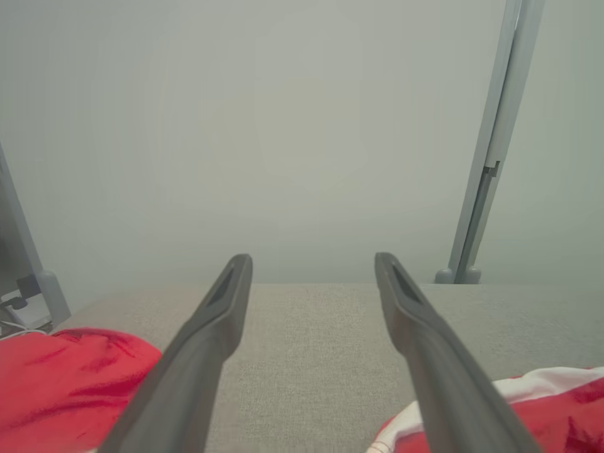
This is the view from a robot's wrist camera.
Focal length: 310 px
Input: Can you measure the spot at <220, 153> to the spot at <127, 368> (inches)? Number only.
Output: 18.1
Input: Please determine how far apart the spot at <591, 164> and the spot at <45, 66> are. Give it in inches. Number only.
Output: 43.8
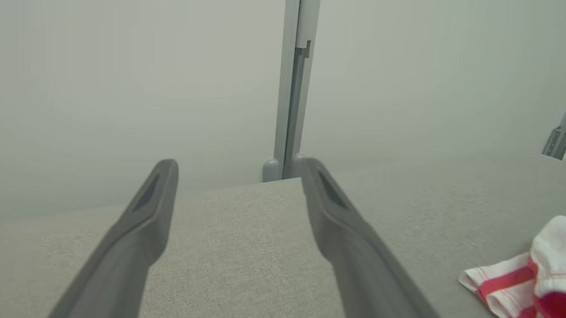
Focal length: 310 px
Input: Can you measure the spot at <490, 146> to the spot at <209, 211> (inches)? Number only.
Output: 38.8
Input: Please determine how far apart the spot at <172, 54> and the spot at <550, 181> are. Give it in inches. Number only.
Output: 24.1
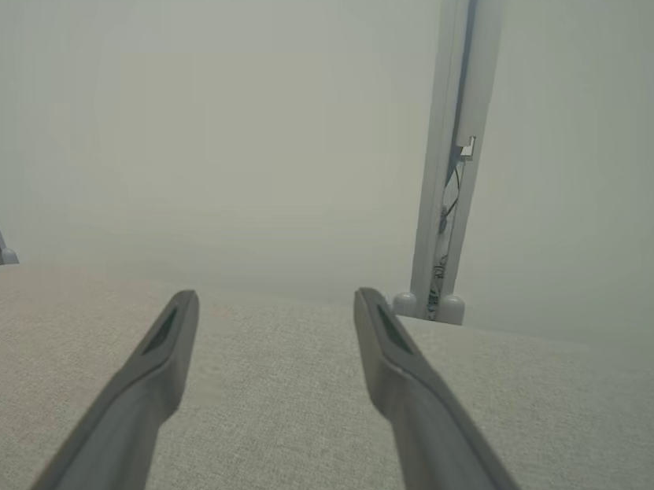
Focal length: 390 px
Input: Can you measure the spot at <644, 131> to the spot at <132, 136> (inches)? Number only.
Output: 30.4
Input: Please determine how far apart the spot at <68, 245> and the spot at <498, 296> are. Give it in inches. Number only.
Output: 35.1
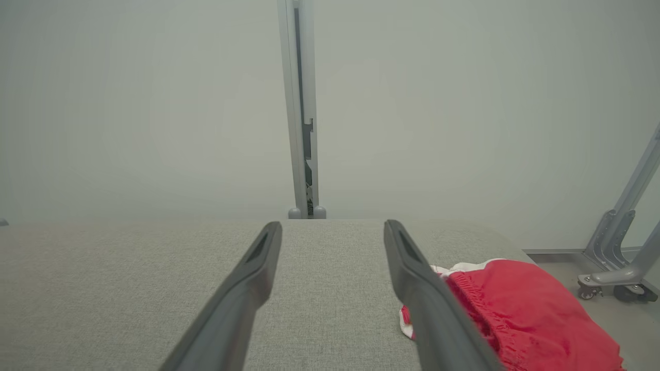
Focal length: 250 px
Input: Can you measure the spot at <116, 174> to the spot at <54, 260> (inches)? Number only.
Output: 17.5
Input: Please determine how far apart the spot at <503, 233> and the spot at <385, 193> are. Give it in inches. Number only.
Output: 16.7
